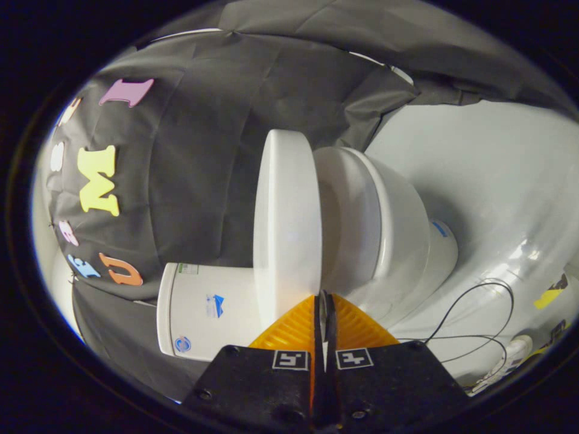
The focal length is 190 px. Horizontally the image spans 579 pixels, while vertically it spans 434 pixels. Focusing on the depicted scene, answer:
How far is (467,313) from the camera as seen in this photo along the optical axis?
26.2 cm

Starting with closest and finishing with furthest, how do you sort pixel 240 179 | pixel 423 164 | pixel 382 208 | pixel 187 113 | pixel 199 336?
pixel 382 208
pixel 199 336
pixel 423 164
pixel 187 113
pixel 240 179

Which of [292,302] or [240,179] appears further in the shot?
[240,179]

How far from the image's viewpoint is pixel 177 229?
0.943 meters

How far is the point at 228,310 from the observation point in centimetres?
44.4

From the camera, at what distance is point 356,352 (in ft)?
0.201

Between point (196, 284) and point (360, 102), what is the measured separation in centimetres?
104.2

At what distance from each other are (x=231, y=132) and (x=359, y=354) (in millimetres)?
944

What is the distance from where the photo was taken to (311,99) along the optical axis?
2.445ft

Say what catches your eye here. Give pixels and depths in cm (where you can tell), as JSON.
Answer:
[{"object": "round white plastic toilet lid", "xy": [287, 223], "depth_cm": 13.3}, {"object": "white ceramic bowl", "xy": [408, 235], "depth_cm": 18.1}, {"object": "white floor", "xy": [504, 181]}]

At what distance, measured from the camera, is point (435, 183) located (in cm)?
47.9

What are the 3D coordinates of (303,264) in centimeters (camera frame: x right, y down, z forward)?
(0.9, 3.8, 13.0)

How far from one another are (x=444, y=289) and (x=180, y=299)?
73.3cm

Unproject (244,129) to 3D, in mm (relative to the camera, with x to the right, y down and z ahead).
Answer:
(-225, -462, 801)

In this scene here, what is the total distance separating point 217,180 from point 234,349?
3.055 feet

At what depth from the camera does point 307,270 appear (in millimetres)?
130

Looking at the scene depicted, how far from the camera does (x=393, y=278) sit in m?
0.176

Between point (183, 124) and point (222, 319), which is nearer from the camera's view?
point (222, 319)
